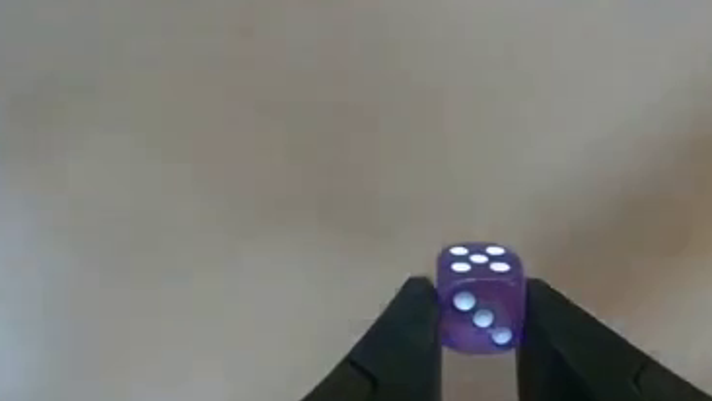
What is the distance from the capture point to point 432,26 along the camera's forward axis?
10.8 cm

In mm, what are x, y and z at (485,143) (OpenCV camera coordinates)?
(24, -11, 117)

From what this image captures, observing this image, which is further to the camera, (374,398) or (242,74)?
(242,74)

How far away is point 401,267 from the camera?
0.12m

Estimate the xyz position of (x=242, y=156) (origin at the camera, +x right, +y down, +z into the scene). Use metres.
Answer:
(-0.020, -0.008, 0.114)

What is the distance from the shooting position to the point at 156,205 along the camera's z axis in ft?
0.38

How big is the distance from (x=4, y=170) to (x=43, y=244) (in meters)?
0.01

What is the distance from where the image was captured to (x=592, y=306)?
5.21 inches

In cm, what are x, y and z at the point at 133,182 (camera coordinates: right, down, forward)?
(-3.8, -0.3, 11.4)

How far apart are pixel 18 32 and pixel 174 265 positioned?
46 mm

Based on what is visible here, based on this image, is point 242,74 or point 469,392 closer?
point 242,74

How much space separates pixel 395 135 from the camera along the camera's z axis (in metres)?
0.12

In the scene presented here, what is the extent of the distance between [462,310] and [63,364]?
0.08 meters

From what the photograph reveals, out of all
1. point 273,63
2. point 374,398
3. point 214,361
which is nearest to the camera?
point 374,398

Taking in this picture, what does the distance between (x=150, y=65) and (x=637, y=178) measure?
0.305 ft

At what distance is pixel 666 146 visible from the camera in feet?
0.39

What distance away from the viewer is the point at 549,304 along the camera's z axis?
0.09 metres

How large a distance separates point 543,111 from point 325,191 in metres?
0.04

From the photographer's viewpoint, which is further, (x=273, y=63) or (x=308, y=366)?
(x=308, y=366)

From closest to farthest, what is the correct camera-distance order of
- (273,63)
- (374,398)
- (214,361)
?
(374,398) < (273,63) < (214,361)

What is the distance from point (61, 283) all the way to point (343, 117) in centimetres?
6.0

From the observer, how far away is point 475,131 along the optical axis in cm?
11.6

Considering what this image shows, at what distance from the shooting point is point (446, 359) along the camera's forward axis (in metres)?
0.13
